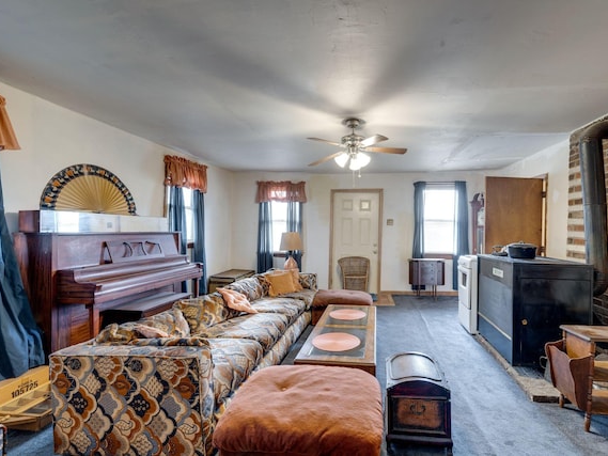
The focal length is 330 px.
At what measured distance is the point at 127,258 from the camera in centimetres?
328

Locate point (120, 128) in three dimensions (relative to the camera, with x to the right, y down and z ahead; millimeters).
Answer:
(-1991, -1081, 3729)

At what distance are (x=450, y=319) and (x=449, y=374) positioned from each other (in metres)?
1.80

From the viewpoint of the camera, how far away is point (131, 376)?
1773 mm

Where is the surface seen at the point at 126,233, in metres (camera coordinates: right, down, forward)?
(-1.74, 0.05, 3.38)

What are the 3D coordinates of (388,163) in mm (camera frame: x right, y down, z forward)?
(1345, -1016, 5246)

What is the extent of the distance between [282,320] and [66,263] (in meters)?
1.86

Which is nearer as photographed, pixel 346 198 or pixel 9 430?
pixel 9 430

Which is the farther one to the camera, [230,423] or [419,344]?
[419,344]

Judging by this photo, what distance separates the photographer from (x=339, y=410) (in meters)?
1.47

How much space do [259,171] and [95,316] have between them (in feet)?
13.8

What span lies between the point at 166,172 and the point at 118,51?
2594 mm

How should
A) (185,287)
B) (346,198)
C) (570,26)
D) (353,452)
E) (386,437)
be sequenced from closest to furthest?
(353,452) < (570,26) < (386,437) < (185,287) < (346,198)

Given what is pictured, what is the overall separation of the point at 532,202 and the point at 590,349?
2478 millimetres

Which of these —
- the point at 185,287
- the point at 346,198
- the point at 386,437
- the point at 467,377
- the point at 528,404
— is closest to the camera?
the point at 386,437

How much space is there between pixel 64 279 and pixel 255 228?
403 centimetres

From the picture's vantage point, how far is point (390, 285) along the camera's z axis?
618cm

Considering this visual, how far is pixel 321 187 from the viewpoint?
6.37 m

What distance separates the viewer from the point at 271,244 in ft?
21.0

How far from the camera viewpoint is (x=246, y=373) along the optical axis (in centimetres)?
230

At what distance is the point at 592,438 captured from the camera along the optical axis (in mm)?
1991

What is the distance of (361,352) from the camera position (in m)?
2.25

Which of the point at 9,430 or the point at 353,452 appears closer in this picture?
the point at 353,452
